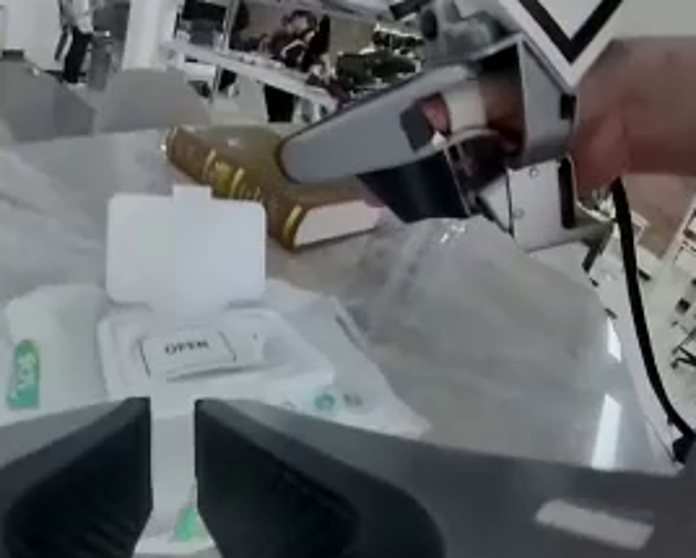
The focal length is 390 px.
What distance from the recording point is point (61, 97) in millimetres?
2810

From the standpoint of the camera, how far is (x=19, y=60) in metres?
3.366

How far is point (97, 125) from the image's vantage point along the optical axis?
0.577m

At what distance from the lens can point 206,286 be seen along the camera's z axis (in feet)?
0.682

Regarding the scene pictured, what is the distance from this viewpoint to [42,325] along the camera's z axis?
0.142 metres

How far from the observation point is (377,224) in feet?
1.624

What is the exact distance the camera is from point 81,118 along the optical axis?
259.4 centimetres

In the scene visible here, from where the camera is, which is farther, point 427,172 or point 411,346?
point 411,346

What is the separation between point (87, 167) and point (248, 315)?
29.8 cm

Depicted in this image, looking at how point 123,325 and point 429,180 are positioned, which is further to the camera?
point 429,180

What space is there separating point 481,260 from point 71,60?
550.6 centimetres

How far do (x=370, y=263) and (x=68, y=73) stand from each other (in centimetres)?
550.3

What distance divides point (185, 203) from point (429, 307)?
0.256m

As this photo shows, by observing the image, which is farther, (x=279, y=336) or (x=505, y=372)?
(x=505, y=372)

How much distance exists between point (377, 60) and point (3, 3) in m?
5.100

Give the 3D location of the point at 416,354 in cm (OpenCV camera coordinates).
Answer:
(5.3, 5.7, 31.9)

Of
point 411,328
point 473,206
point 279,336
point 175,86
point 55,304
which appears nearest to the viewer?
point 55,304

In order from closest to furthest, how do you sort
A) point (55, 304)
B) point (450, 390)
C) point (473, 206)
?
point (55, 304) < point (473, 206) < point (450, 390)

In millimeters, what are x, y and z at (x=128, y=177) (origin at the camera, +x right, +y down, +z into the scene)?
(-229, -108, 364)

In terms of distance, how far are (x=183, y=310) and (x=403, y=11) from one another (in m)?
1.433

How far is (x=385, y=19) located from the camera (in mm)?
1420

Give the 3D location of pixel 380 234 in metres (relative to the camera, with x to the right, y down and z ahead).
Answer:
(0.039, -0.051, 0.480)

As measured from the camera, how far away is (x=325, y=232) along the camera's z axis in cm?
39.6
